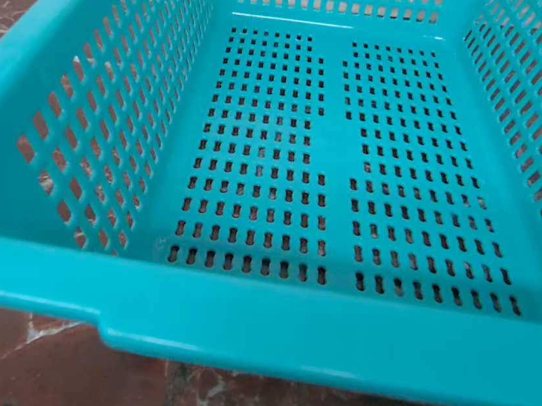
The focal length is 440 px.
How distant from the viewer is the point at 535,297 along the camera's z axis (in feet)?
0.71

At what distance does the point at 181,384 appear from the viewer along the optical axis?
0.18 metres

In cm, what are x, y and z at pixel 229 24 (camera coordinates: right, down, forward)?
(-3.3, -13.1, 33.5)

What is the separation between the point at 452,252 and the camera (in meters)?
0.23

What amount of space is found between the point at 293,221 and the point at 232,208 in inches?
1.25

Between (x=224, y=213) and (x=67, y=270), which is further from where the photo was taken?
(x=224, y=213)

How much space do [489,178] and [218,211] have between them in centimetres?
15.7

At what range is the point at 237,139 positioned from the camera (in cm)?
26.0

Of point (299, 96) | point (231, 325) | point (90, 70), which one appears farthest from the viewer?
point (299, 96)

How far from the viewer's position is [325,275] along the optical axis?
215 mm

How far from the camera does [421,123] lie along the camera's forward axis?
0.29 m

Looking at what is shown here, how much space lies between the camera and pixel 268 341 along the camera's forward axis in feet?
0.27

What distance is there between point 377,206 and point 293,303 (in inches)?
6.41

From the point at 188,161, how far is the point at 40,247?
16.1 cm

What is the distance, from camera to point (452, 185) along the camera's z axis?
0.838 ft

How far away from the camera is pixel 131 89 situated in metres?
0.20

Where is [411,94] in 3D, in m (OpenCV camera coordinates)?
(0.094, -0.070, 0.305)

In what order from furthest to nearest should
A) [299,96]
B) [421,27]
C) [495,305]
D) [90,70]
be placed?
[421,27] > [299,96] > [495,305] > [90,70]

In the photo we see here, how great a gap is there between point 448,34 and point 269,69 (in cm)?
14.5

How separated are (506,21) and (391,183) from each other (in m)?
0.14

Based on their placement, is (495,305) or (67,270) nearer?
(67,270)

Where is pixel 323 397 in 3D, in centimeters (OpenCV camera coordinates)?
(2.0, 7.2, 18.3)

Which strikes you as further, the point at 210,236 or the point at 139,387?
the point at 210,236
